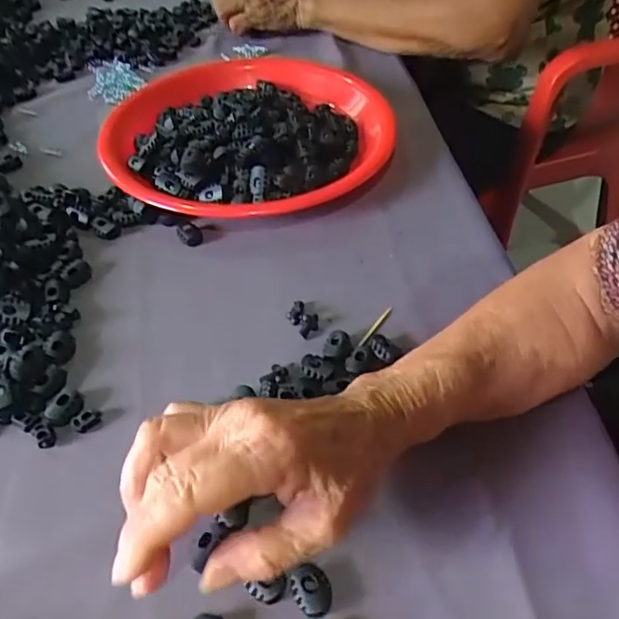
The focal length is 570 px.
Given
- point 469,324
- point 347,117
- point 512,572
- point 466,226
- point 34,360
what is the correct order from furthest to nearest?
point 347,117, point 466,226, point 34,360, point 469,324, point 512,572

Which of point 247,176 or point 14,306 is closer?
point 14,306

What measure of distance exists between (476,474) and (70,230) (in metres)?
0.343

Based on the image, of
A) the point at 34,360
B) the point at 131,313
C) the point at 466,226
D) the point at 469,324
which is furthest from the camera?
the point at 466,226

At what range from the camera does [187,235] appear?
43.7cm

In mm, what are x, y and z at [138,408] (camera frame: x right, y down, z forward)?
(-102, 59, 340)

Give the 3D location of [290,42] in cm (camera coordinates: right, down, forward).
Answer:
(-2.2, -31.5, 67.3)

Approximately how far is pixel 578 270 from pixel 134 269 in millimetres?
301

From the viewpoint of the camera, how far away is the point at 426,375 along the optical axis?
28.7 cm

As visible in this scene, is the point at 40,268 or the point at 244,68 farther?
the point at 244,68

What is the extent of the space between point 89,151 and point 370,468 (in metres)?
0.431

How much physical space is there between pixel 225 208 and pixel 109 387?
160 millimetres

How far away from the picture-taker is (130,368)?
36.2 cm

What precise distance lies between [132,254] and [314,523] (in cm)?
27.4

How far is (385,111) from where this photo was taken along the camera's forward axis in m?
0.503

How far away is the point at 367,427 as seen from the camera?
0.262 m

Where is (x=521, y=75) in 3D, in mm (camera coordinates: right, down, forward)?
(263, -290, 704)

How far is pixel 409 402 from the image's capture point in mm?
279

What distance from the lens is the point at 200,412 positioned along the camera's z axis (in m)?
0.268

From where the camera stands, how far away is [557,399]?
1.080 feet

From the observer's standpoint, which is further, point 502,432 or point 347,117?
point 347,117

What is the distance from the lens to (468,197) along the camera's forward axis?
0.459 m

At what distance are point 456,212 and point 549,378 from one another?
177 millimetres
